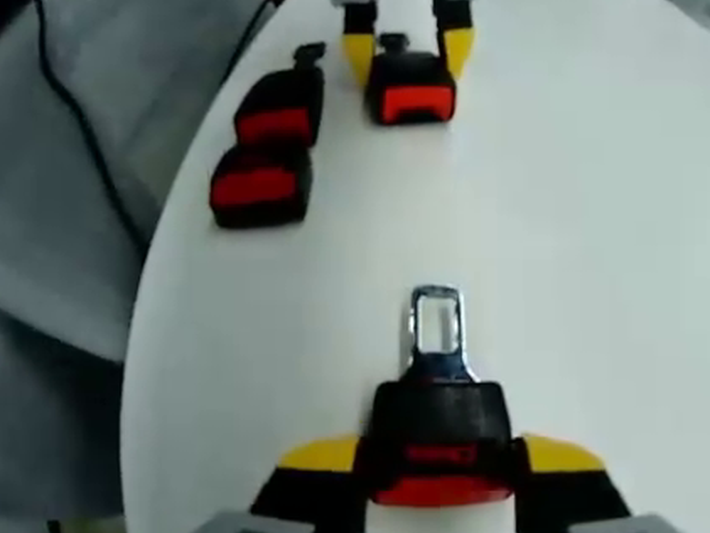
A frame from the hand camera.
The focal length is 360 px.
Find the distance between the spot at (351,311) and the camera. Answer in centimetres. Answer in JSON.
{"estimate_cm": 15.9}

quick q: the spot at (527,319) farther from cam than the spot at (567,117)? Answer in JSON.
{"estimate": false}

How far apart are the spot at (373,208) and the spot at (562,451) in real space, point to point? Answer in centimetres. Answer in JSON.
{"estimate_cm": 14.4}

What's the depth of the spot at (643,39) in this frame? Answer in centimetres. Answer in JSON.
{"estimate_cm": 33.7}

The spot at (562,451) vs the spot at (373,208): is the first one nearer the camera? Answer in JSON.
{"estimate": true}

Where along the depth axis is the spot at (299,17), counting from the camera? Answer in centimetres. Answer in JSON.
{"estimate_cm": 34.0}

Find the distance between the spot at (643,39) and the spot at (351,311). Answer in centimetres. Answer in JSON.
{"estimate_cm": 61.2}

